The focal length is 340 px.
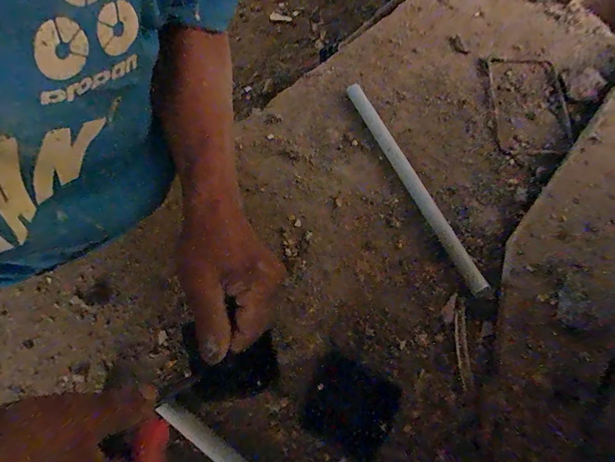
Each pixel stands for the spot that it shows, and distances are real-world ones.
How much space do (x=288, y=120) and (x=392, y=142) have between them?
128mm

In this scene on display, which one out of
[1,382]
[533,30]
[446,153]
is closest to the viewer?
[1,382]

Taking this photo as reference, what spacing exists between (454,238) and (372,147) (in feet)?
0.46

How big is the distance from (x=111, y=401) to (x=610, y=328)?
48.8cm

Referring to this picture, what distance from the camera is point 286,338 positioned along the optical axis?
0.34 meters

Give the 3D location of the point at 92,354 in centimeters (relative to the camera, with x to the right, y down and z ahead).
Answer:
(-21.1, 12.2, 33.4)

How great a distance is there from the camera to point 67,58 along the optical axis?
0.509 feet

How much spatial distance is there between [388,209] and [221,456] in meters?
0.30

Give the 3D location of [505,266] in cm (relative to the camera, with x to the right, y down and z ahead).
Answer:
(21.0, 3.7, 36.1)

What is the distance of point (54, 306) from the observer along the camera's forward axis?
13.62 inches

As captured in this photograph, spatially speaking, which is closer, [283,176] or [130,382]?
[130,382]

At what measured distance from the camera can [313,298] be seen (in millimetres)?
360

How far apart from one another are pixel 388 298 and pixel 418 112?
0.788ft

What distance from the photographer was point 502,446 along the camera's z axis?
0.30 metres

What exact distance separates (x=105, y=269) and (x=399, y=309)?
31.3 cm

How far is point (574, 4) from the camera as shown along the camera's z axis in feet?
1.54

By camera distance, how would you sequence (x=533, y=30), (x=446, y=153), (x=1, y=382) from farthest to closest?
(x=533, y=30), (x=446, y=153), (x=1, y=382)

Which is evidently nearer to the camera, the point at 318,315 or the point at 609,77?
the point at 318,315

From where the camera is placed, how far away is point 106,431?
1.042ft

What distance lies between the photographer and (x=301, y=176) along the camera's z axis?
15.77 inches

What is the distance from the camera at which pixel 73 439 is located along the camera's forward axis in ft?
1.03

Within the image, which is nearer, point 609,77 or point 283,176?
point 283,176

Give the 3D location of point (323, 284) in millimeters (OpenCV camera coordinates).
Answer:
(17, 57, 365)
